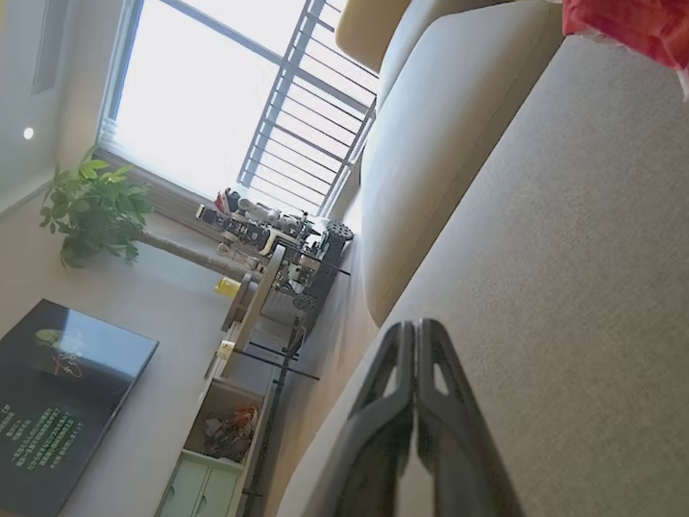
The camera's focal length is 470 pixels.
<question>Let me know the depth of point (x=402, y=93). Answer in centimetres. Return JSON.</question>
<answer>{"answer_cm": 134.5}</answer>
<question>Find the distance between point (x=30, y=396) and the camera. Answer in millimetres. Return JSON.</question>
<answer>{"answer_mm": 2646}</answer>
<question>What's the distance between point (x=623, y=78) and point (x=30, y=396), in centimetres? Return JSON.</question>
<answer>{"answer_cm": 310.7}</answer>
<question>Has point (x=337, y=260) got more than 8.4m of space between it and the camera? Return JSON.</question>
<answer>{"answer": false}</answer>
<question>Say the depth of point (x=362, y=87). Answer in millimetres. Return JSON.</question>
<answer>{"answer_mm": 4095}</answer>
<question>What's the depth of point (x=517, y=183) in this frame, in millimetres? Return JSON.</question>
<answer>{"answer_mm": 337}</answer>
